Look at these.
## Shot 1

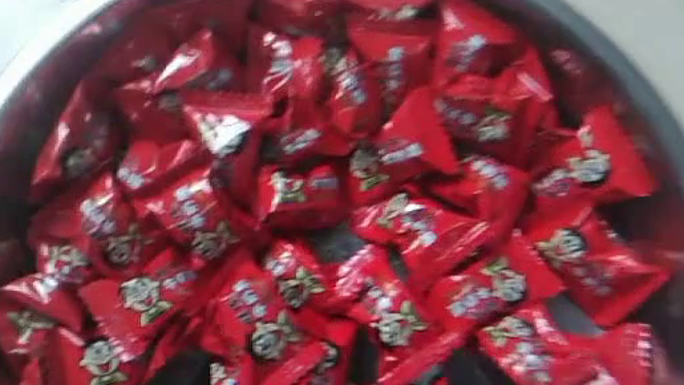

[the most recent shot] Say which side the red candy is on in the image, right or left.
Right.
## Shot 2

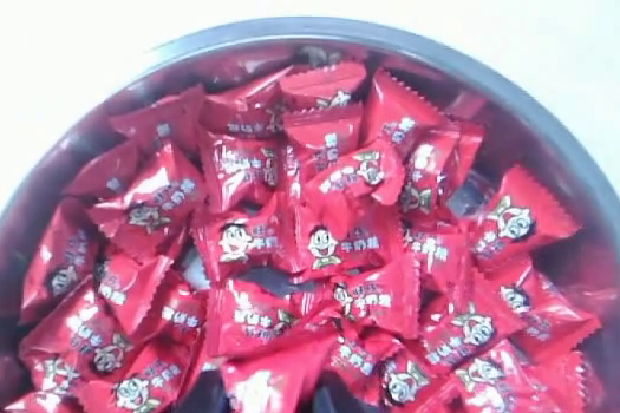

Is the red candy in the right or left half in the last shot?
Left.
